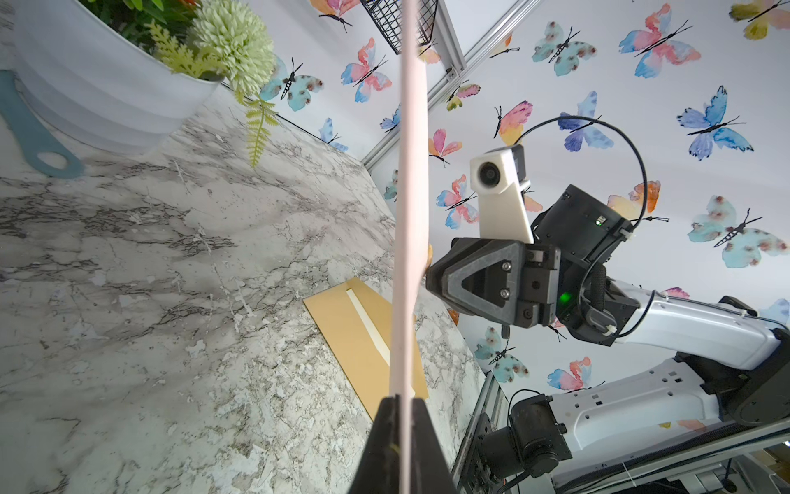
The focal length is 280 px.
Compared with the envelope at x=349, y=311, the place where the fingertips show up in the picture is lower.
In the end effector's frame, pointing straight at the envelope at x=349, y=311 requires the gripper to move down.
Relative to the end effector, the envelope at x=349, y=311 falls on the left.
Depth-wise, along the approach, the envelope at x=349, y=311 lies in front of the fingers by 281 millimeters.
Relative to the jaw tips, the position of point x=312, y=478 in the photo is lower.
